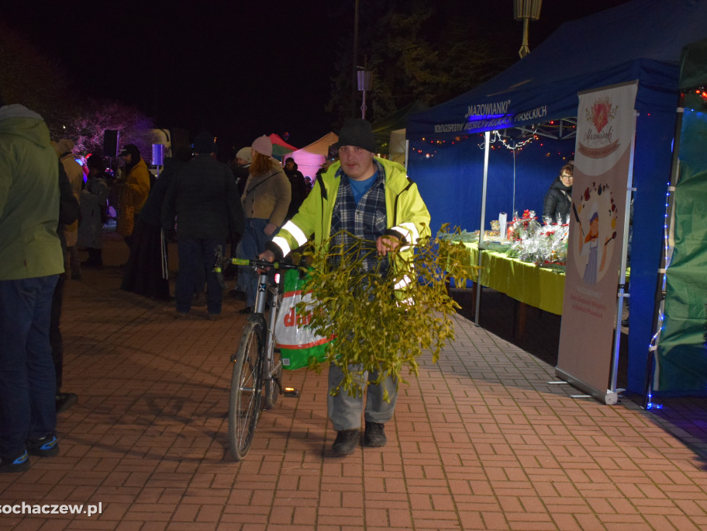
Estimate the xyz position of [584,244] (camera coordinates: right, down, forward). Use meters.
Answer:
(1.90, -0.17, 6.04)

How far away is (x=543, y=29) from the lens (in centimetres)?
3268

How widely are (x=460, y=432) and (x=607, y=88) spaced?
2864mm

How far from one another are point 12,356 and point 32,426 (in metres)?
0.61

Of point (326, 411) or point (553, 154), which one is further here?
point (553, 154)

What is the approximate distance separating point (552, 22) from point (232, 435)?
1233 inches

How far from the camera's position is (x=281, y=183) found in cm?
873

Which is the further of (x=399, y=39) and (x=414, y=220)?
(x=399, y=39)

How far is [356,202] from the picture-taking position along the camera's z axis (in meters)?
4.60

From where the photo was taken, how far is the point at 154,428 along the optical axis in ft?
16.2

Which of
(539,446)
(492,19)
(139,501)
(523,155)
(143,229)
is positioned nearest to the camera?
(139,501)

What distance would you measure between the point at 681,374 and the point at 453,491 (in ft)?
9.05

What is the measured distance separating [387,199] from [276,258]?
2.55 feet

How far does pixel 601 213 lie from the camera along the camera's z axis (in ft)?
19.0

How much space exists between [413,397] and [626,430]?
1609 millimetres

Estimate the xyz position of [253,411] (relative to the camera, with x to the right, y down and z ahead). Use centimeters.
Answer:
(-63, 92, 459)

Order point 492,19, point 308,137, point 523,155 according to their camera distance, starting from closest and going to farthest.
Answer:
point 523,155, point 492,19, point 308,137

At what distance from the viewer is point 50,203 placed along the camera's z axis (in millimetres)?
4133

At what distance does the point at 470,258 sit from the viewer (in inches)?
355

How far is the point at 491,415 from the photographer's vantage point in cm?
547

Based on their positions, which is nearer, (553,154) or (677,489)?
(677,489)

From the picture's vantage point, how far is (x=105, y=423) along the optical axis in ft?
16.4

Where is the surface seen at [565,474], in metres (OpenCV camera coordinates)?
(1.26, 1.24, 4.37)
